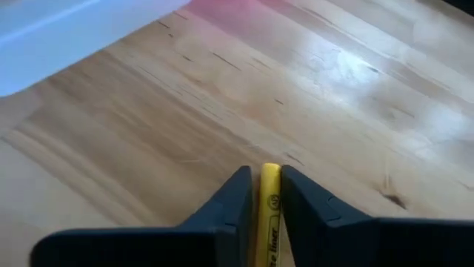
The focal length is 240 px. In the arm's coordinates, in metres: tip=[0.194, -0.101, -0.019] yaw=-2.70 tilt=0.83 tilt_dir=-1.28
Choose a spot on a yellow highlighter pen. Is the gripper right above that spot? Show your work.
Yellow highlighter pen: at (266, 216)
Where the gripper would land: (264, 175)
Error right in the picture ≈ -0.002 m
Error up in the picture ≈ -0.018 m
Picture right, in the arm's axes = (cos(yaw), sin(yaw)) = (cos(-2.70), sin(-2.70)) = (-0.904, -0.427)
Picture up, in the arm's axes = (-sin(yaw), cos(yaw)) = (0.427, -0.904)
Move = error right × picture right + error up × picture up = -0.002 × (-0.904, -0.427) + (-0.018) × (0.427, -0.904) = (-0.006, 0.017) m
Target = tip + move = (0.194, -0.101) + (-0.006, 0.017) = (0.188, -0.084) m
Distance to move = √((-0.006)² + 0.017²) = 0.018 m
Lined up (within 0.02 m)? 0.018 < 0.02, so yes
